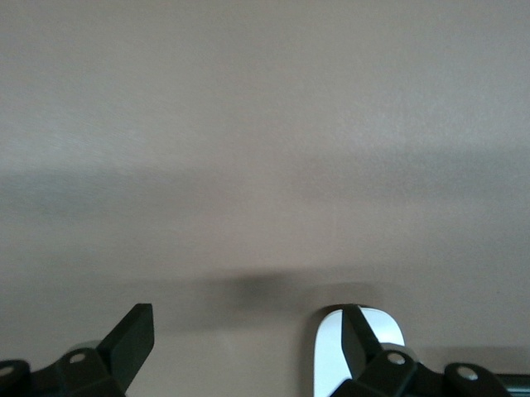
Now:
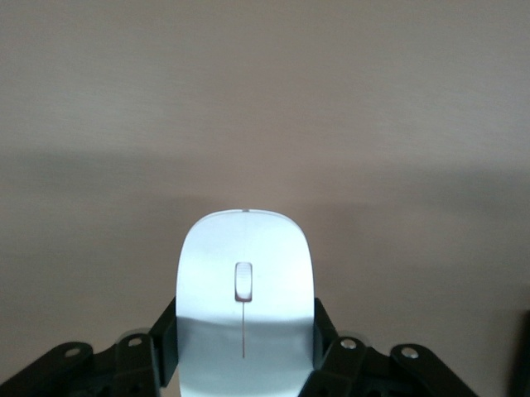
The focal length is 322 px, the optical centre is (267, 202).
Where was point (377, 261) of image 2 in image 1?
[255, 339]
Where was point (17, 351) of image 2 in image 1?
out of view
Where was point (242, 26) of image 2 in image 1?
[62, 93]
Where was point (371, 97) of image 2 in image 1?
[219, 159]
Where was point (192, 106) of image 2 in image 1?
[19, 187]
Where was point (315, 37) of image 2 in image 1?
[146, 99]
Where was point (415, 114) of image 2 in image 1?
[271, 174]
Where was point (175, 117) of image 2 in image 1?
[2, 200]
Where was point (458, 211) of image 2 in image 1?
[336, 275]
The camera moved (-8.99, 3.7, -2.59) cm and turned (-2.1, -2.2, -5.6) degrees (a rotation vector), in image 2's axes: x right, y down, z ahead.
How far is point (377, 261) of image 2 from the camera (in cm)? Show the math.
Match in image 1: (255, 339)
Lens distortion: small
With the camera's turn undone = (255, 339) rotated by (2.1, 2.2, 5.6) degrees = (255, 324)
Parallax in x = 255 - 377 = -122 px
Pixels from centre = 255 - 267 = -12 px
Depth = (focal length * move right - pixels from centre * move ahead) / parallax = (322 * (-8.99) - (-12) * (-2.59)) / (-122) = (-2894.78 - 31.08) / (-122) = -2925.86 / (-122) = 24.0 cm
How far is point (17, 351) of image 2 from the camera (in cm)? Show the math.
Match in image 1: out of view, so can't triangulate
Depth: about 26.8 cm
